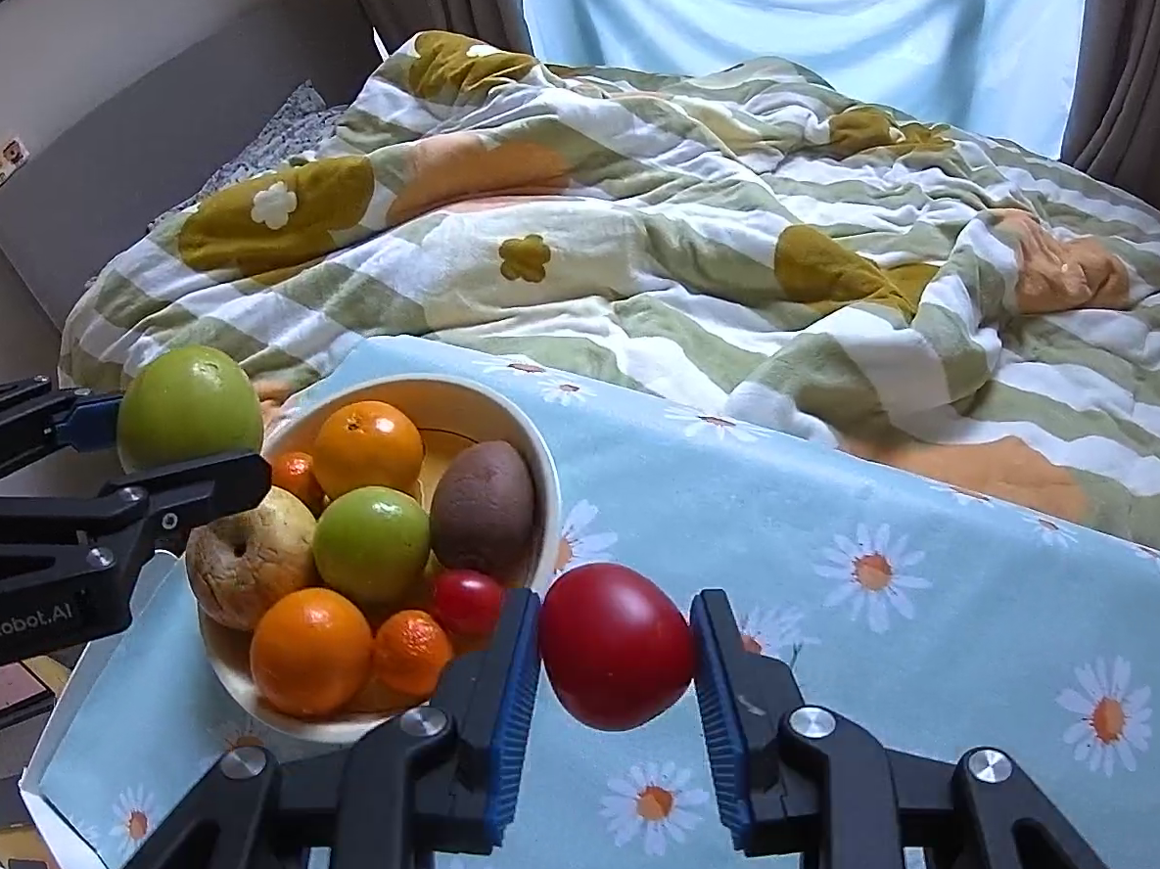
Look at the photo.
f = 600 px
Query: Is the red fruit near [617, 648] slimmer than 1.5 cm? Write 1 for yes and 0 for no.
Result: 0
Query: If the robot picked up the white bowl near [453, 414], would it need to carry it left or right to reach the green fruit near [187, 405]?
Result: left
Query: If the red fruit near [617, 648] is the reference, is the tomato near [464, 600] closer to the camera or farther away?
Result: farther
